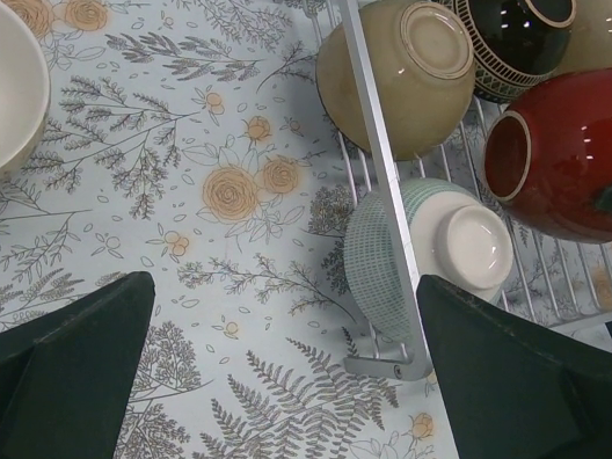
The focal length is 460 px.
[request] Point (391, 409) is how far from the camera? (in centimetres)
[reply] 33.0 centimetres or so.
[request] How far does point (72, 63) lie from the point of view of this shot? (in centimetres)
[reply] The depth is 29.7 centimetres.
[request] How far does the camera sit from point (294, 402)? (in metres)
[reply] That's 0.305 metres.
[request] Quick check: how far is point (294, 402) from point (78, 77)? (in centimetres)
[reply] ~26.3 centimetres
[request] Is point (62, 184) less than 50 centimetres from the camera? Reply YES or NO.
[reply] YES
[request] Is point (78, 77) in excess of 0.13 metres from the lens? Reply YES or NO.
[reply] YES
